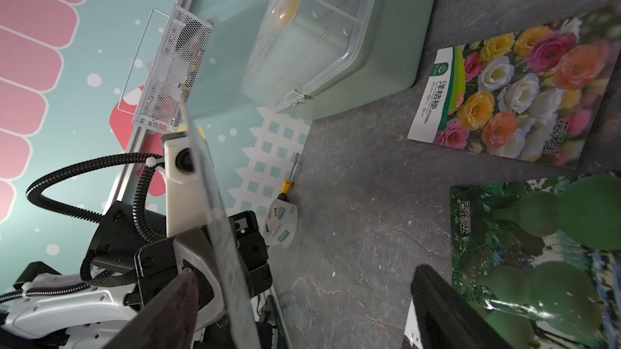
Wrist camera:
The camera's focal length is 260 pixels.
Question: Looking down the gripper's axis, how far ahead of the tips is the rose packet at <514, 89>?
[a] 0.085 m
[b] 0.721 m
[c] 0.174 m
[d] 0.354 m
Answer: [c] 0.174 m

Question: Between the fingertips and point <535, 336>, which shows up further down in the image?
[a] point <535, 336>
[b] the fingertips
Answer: [a] point <535, 336>

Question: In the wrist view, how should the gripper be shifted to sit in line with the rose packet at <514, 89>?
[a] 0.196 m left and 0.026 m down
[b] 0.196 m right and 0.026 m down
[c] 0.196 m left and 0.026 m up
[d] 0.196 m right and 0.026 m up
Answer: [d] 0.196 m right and 0.026 m up

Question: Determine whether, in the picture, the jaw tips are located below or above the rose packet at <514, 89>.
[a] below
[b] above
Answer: [a] below

